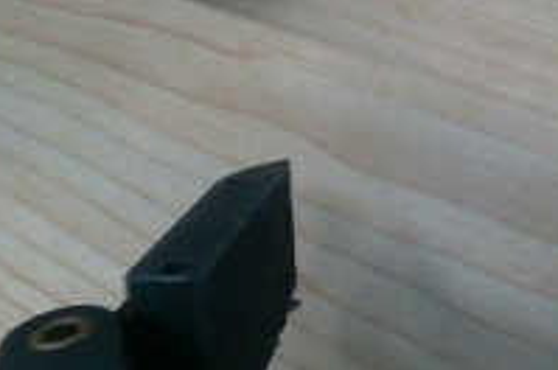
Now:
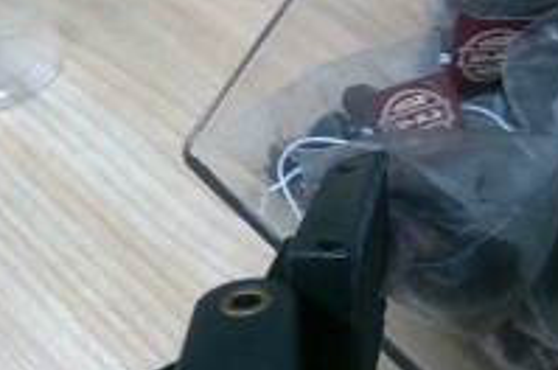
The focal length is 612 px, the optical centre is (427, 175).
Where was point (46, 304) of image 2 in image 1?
out of view
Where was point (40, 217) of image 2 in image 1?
out of view
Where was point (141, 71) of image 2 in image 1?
out of view
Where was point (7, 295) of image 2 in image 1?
out of view
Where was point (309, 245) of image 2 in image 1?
on the gripper
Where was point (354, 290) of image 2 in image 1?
on the gripper
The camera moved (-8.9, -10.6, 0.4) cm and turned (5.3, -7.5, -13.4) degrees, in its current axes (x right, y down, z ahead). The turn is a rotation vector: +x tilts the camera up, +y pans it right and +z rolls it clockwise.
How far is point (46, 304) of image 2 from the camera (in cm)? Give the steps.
Match in image 1: out of view, so can't triangulate
Estimated depth ≈ 18.8 cm
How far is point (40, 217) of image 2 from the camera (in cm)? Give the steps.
Match in image 1: out of view, so can't triangulate
Estimated depth ≈ 20.7 cm
